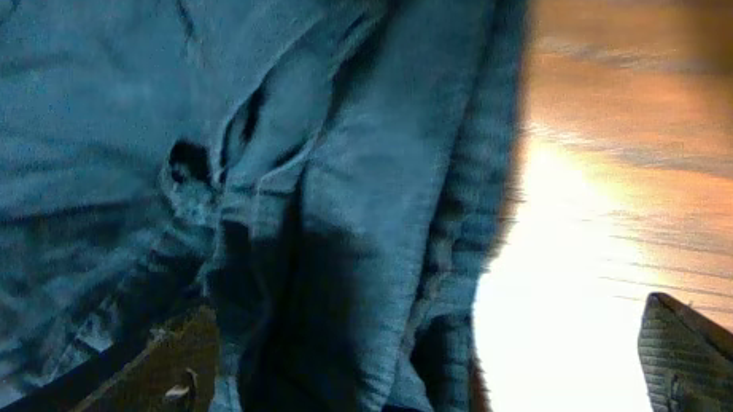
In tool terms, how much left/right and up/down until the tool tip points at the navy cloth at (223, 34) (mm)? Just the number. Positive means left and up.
[67, 35]
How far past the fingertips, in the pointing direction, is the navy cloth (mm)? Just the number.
99
